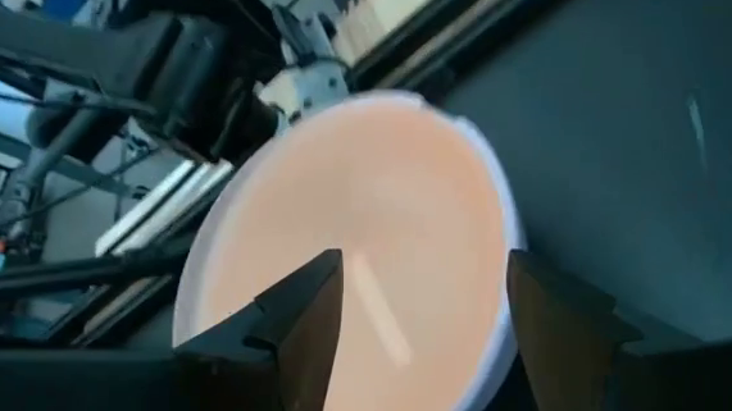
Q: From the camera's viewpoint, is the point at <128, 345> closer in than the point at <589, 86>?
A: No.
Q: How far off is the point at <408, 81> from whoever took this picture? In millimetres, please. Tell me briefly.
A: 321 mm or so.
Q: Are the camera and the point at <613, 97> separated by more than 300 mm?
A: No.
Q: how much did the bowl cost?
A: can't tell from the photo
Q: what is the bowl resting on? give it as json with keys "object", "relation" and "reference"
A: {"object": "bowl", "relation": "on", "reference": "dark tabletop"}
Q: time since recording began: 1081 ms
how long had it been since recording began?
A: it had been 1081 ms since recording began.
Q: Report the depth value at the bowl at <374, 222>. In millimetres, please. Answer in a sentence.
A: The camera is 232 mm from the bowl at <374, 222>.
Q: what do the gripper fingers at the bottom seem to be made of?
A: dark plastic, by the look of it
